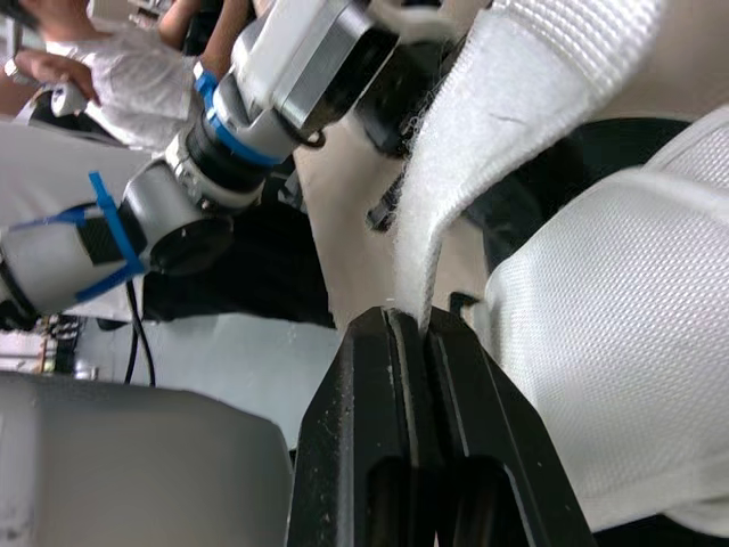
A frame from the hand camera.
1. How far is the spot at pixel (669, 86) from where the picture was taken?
168 millimeters.
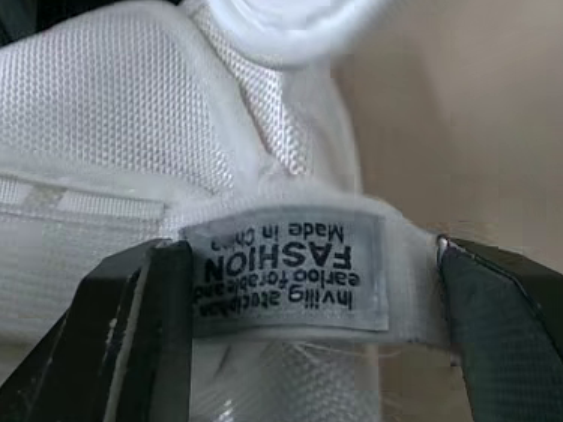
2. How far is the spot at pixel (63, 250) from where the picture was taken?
102 millimeters.
